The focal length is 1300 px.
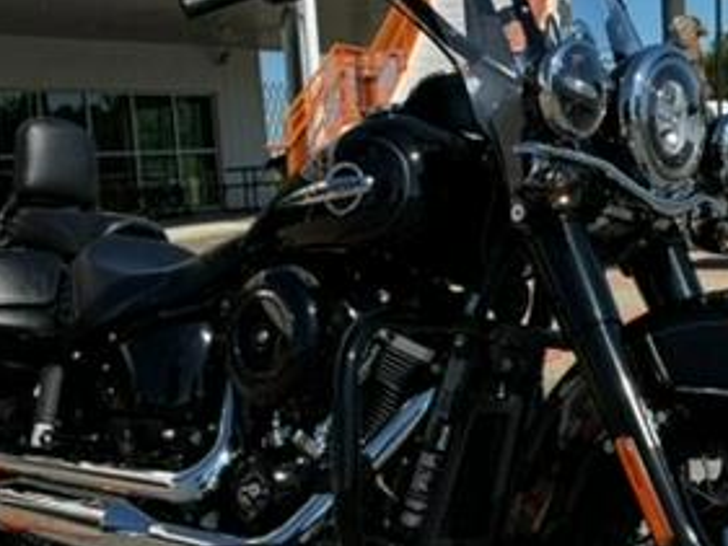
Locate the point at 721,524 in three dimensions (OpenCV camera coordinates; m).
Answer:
(0.63, 0.44, 2.32)

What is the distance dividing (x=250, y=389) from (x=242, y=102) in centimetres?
2469

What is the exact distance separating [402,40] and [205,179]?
23752 mm

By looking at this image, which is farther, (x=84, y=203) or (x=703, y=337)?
(x=84, y=203)

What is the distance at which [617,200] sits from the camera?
2407mm

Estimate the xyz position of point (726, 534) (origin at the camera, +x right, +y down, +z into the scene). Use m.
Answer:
(0.64, 0.46, 2.30)

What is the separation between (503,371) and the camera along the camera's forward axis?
8.31ft

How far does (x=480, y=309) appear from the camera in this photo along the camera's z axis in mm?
2574

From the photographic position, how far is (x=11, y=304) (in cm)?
359

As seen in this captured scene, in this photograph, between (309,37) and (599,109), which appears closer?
(599,109)

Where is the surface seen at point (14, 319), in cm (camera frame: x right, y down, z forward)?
(-94, 12, 356)

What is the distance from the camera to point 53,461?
321cm

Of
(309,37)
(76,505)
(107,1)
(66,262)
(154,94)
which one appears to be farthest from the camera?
(154,94)

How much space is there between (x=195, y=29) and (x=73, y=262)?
2114 centimetres

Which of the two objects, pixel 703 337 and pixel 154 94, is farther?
pixel 154 94

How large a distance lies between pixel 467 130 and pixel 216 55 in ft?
80.1

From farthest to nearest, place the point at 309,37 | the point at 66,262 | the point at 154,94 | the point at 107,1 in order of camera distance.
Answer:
the point at 154,94 → the point at 107,1 → the point at 309,37 → the point at 66,262

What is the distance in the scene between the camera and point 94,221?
12.5 ft

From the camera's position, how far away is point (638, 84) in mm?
2330

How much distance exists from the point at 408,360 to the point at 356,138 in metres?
0.46

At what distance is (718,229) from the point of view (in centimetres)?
258

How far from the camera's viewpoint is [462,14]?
2668 mm

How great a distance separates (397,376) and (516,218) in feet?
1.37
